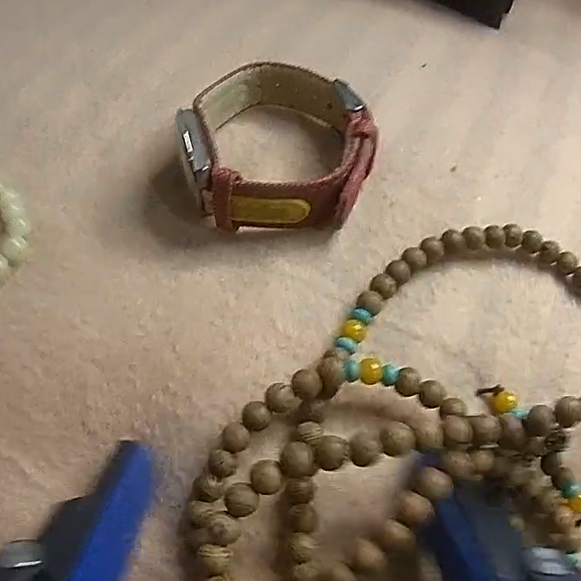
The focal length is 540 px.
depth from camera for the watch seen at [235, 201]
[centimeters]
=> Roughly 14 cm.
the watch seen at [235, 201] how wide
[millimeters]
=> Roughly 55 mm.
